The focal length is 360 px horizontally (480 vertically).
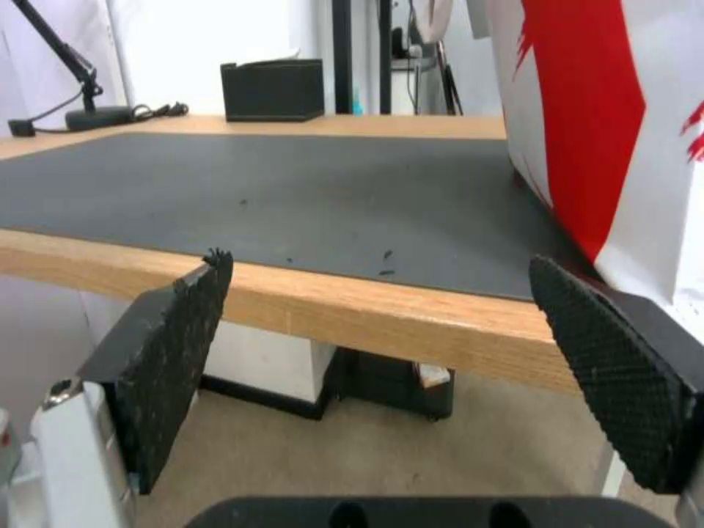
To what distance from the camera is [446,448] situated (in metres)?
1.112

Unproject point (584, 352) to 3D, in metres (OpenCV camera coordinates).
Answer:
(0.064, 0.018, 0.098)

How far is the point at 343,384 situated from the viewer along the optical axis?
127.0 cm

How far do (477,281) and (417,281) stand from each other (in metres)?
0.040

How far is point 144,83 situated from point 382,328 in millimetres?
1069

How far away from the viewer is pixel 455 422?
3.879 ft

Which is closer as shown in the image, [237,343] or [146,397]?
[146,397]

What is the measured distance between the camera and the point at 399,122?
29.29 inches

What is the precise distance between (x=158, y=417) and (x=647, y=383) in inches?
4.25

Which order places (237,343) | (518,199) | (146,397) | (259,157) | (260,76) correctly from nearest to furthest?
(146,397) → (518,199) → (259,157) → (260,76) → (237,343)

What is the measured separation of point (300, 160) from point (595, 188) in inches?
14.81

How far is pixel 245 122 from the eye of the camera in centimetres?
80.5

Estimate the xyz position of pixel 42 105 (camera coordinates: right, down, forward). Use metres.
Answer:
(-0.945, -0.361, 1.081)

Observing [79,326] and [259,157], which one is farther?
[79,326]

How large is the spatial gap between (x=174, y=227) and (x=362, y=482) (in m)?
0.890

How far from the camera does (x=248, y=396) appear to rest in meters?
1.291

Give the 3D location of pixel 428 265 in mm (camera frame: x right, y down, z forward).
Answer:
(55, 1, 262)

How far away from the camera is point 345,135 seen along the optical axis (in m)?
0.632

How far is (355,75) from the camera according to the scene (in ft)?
3.641

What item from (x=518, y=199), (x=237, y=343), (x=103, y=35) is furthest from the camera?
(x=237, y=343)

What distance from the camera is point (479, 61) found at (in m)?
2.641

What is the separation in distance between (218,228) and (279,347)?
35.14 inches

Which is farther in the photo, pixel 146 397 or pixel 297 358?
pixel 297 358
